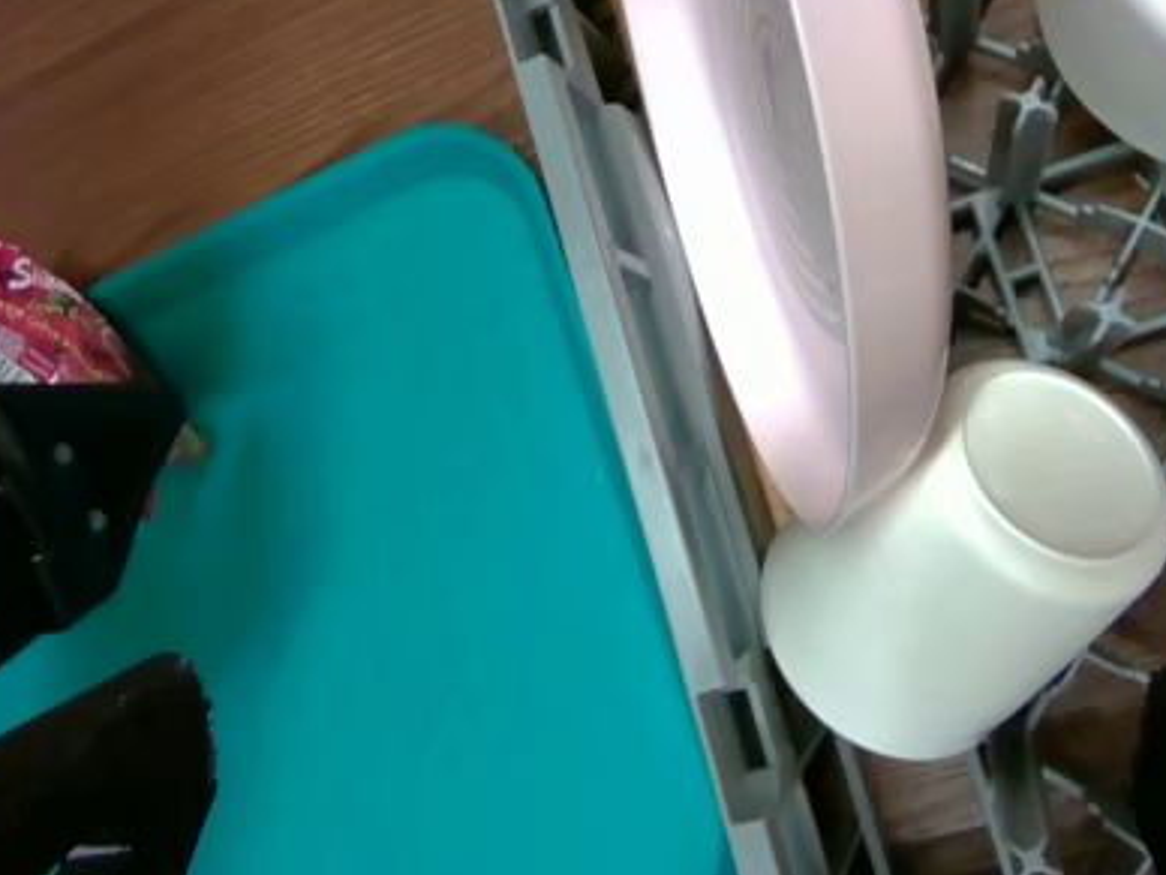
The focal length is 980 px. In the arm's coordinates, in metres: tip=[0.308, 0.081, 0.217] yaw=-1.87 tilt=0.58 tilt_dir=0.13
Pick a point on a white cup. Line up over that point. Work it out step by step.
White cup: pixel (936, 599)
Going straight down, the gripper lands at: (821, 563)
Gap right in the image: about 0.024 m
Gap up in the image: about -0.005 m
Image right, in the arm's axes = (cos(yaw), sin(yaw)) = (cos(-1.87), sin(-1.87)) = (-0.295, -0.956)
Image up, in the arm's axes = (-sin(yaw), cos(yaw)) = (0.956, -0.295)
Move = gap right * image right + gap up * image up = 0.024 * (-0.295, -0.956) + (-0.005) * (0.956, -0.295) = (-0.012, -0.021) m
Goal = tip + move = (0.308, 0.081) + (-0.012, -0.021) = (0.296, 0.060) m
Length of the move = sqrt((-0.012)^2 + (-0.021)^2) = 0.024 m
Already lined up (within 0.02 m)? 0.024 >= 0.02, so no
